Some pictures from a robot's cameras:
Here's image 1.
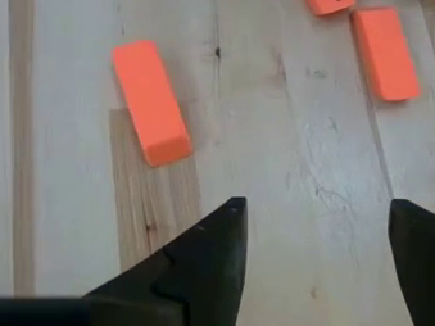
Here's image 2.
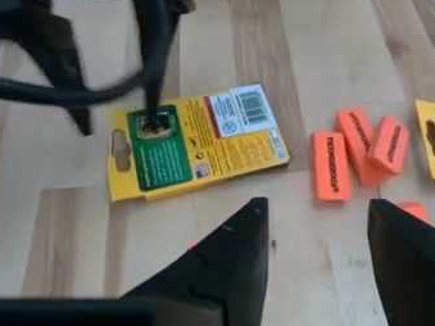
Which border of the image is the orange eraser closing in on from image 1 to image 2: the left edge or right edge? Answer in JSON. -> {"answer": "right edge"}
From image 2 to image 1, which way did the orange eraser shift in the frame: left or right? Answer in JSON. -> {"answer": "left"}
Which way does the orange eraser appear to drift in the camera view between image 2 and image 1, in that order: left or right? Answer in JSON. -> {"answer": "left"}
